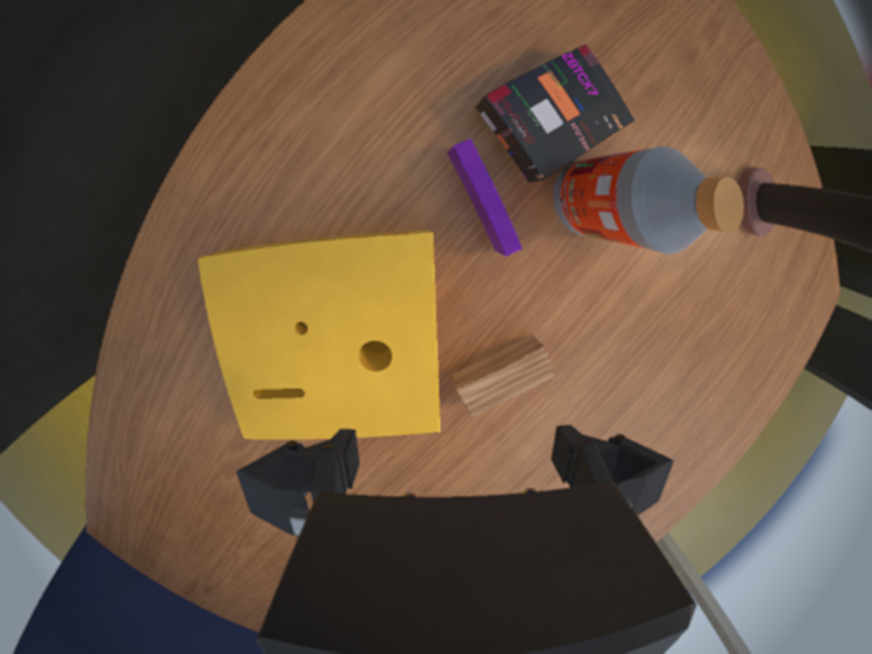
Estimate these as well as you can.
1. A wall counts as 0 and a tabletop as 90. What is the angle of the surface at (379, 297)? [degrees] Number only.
90
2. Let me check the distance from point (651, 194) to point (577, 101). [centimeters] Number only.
11.7
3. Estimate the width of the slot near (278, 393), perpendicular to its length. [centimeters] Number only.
0.9
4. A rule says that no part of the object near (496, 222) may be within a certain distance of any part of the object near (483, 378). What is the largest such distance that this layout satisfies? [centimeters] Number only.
8.6
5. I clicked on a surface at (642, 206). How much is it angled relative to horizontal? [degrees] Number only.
55
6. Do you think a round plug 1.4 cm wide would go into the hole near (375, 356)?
yes
